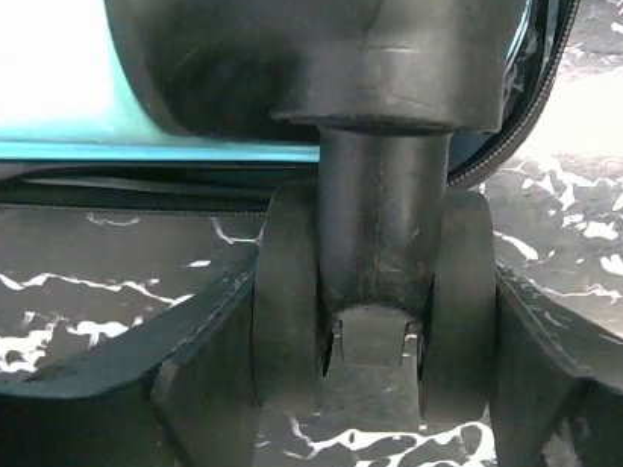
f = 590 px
> What is the longest dimension of the black wheel @ (457, 357)?
(A) 3 centimetres
(B) 5 centimetres
B
> Estimate the camera's range to the black wheel @ (457, 357).
(A) 22 centimetres
(B) 12 centimetres
B
> Check whether the width of the black wheel @ (457, 357) is under 3 centimetres.
(A) No
(B) Yes
B
